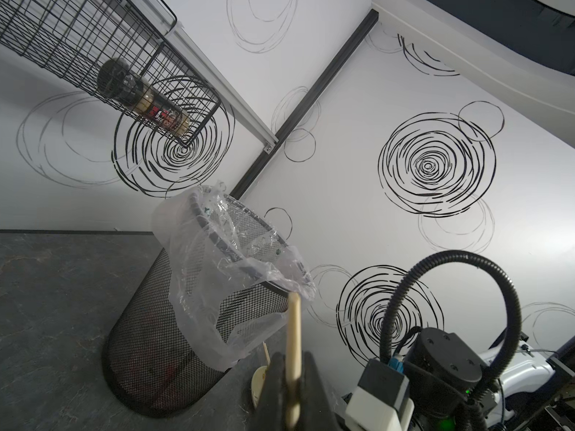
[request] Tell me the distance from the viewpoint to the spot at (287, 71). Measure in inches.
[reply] It's about 28.2in away.
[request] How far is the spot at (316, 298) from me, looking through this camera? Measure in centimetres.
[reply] That's 82.9cm.
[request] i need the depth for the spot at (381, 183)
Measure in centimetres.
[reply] Its depth is about 79.7cm.
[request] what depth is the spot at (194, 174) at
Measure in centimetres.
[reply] Estimated at 72.0cm.
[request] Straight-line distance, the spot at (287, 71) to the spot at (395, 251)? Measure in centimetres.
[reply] Approximately 60.7cm.
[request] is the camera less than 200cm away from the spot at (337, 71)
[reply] yes
